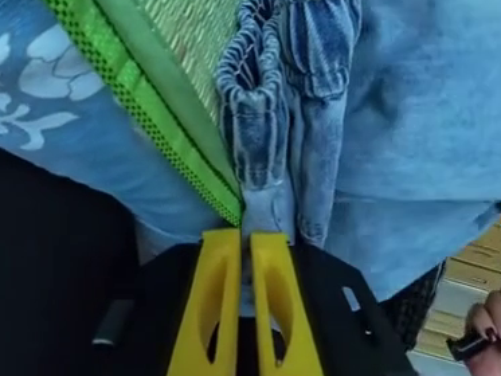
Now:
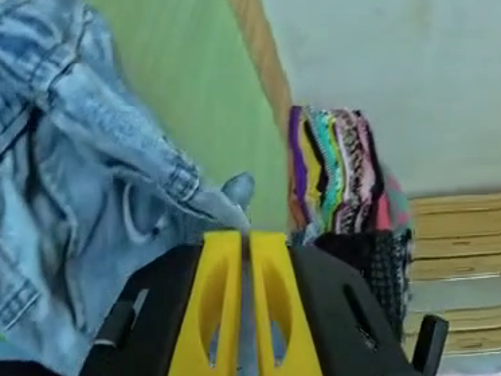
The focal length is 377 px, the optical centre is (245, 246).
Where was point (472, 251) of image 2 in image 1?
[487, 265]
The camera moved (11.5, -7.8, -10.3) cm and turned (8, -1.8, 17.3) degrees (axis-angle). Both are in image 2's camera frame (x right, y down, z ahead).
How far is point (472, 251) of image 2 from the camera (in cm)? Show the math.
In image 1: (487, 265)
Lens distortion: too large to triangulate
Depth by eye ≈ 175.0 cm
